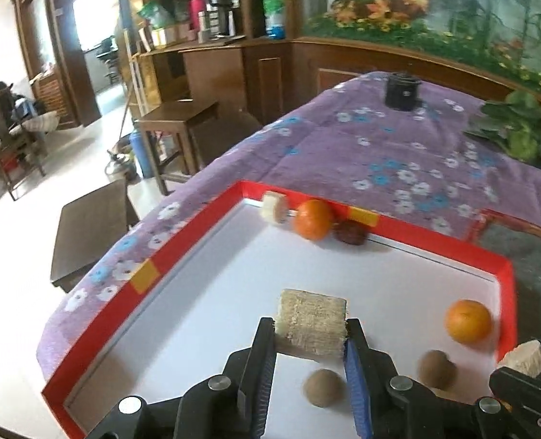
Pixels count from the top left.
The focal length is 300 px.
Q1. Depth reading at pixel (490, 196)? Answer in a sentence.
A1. It's 0.289 meters away.

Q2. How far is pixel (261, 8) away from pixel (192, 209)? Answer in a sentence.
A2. They're about 1.463 meters apart.

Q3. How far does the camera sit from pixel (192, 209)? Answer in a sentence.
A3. The depth is 0.298 meters.

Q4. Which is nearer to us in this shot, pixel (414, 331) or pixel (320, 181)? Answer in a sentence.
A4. Pixel (414, 331) is closest.

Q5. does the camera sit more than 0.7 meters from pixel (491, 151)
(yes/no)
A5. no

